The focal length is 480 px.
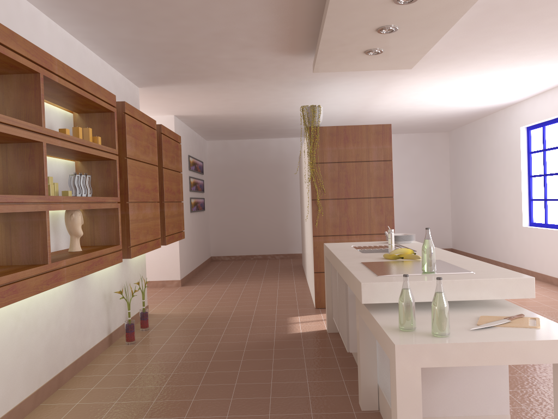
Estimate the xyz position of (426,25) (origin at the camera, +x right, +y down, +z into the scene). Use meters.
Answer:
(1.01, -1.25, 3.29)

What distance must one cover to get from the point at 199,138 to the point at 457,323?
7652 millimetres

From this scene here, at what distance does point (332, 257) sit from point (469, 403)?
1576 millimetres

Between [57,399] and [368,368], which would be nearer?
[368,368]

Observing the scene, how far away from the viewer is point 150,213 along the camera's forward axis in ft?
14.0

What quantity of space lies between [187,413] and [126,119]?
217 centimetres

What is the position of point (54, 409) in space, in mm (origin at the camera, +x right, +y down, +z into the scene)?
(-1344, 1197, 2896)

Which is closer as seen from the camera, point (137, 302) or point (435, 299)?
point (435, 299)

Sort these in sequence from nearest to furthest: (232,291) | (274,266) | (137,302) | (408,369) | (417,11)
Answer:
(408,369), (417,11), (137,302), (232,291), (274,266)

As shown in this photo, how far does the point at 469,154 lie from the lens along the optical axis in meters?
8.90

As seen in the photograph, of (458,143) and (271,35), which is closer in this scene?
(271,35)

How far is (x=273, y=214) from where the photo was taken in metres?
10.0

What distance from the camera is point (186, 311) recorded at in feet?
17.8

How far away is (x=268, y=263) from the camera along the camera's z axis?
940 centimetres

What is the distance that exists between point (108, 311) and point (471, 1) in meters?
3.62

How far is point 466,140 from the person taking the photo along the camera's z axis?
9016 millimetres

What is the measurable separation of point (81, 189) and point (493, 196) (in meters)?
6.78

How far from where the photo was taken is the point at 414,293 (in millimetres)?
2291

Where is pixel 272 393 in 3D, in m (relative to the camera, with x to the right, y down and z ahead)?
(-0.04, 1.15, 3.02)

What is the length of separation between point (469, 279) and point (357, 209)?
3.02 meters

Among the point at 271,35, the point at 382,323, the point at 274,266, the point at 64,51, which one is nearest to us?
the point at 382,323

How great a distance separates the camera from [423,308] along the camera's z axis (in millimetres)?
2389

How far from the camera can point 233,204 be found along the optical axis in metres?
10.0
